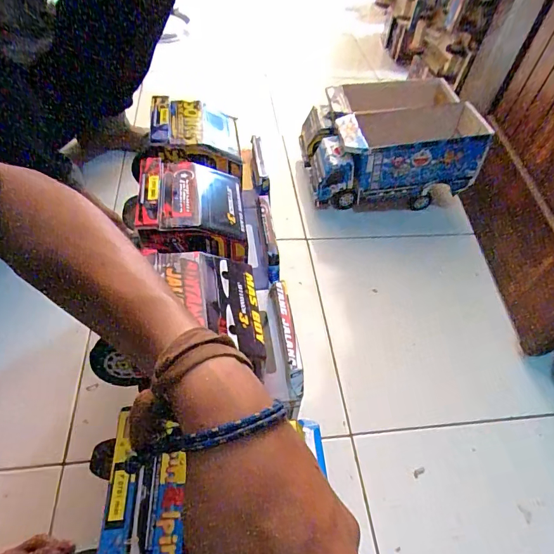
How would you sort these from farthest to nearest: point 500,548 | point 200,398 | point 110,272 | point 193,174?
point 500,548 → point 193,174 → point 110,272 → point 200,398

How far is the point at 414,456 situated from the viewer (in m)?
0.56

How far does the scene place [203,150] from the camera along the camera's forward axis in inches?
17.43

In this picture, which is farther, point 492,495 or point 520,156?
point 520,156

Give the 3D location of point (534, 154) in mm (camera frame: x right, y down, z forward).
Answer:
(468, -223, 717)

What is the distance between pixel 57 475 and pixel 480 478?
1.897 feet

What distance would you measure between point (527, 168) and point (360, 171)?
0.31m

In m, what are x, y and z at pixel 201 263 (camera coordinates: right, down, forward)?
(-0.063, -0.011, 0.333)

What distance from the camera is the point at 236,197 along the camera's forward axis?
41.6cm

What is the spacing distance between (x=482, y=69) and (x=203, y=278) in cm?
98.4

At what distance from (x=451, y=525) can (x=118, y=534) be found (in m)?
0.48

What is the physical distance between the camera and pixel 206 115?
0.46 metres

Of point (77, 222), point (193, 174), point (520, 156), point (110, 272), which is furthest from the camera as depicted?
point (520, 156)

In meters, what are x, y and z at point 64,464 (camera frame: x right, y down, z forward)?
(-0.285, 0.252, 0.531)

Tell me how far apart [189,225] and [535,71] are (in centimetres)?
71.8

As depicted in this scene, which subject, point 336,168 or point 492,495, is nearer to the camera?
point 492,495

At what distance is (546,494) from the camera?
0.55 meters

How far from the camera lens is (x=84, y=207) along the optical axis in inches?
10.11

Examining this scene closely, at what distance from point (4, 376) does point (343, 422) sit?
51.7 cm

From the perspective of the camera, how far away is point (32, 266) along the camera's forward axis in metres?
0.24

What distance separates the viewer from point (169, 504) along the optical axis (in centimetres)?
22.2

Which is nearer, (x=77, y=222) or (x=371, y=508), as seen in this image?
(x=77, y=222)

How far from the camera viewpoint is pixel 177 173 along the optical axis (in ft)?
1.31
